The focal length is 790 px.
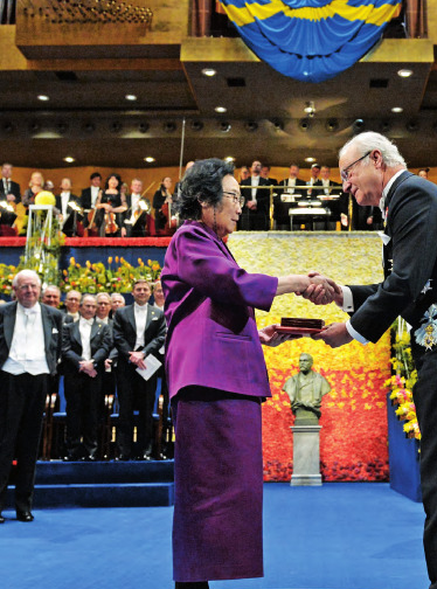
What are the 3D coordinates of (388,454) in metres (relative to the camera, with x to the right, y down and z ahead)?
(1.95, 1.83, 8.97)

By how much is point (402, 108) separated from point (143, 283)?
355 inches

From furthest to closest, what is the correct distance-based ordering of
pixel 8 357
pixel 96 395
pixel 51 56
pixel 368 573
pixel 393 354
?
1. pixel 51 56
2. pixel 393 354
3. pixel 96 395
4. pixel 8 357
5. pixel 368 573

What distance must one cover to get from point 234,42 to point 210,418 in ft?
36.3

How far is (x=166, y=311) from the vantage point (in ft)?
8.75

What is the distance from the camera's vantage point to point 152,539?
4422 mm

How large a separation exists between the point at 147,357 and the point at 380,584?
376 cm

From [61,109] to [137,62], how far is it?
249 centimetres

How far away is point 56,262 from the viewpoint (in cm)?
986

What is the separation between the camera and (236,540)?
2384mm

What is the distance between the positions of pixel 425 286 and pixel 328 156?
14.0m

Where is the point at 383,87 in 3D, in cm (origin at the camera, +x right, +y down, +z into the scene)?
(283, -355, 1344)

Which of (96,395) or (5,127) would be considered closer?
(96,395)

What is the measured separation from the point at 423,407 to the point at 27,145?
47.5ft

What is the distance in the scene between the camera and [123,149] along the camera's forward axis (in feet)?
52.5

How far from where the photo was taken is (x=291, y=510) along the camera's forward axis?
20.2ft

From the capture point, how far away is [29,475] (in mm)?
5395

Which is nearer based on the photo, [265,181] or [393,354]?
[393,354]

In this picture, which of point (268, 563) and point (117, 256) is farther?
point (117, 256)

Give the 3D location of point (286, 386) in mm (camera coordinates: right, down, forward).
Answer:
(791, 1061, 9079)

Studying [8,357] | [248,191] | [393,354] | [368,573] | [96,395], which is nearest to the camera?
[368,573]

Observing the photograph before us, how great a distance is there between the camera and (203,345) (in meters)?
2.46

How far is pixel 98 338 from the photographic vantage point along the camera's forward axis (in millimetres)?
7089
